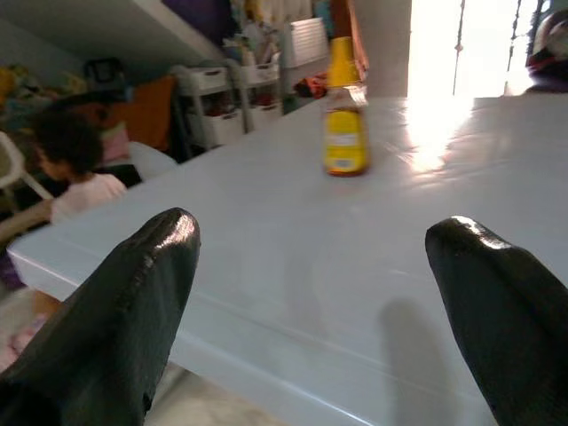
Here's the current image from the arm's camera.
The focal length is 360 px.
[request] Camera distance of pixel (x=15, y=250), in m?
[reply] 0.38 meters.
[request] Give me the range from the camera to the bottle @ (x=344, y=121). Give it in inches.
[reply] 17 inches.
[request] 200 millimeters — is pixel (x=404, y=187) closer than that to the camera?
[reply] No.
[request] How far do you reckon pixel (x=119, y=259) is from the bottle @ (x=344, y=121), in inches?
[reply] 15 inches.
